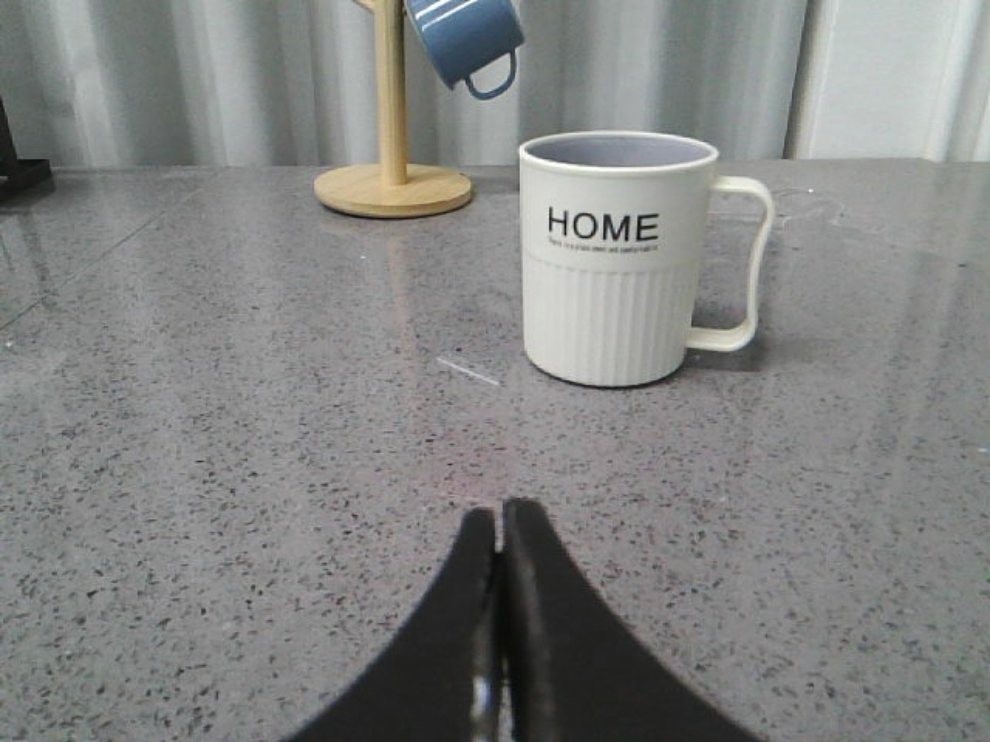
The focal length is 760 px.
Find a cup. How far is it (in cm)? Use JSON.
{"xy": [621, 255], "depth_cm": 30.3}
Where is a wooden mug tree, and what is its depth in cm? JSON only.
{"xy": [392, 170], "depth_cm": 60.7}
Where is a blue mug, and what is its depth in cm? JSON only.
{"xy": [464, 40], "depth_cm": 53.8}
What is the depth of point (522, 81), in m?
0.744
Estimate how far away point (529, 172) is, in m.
0.309
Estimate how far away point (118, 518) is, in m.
0.253
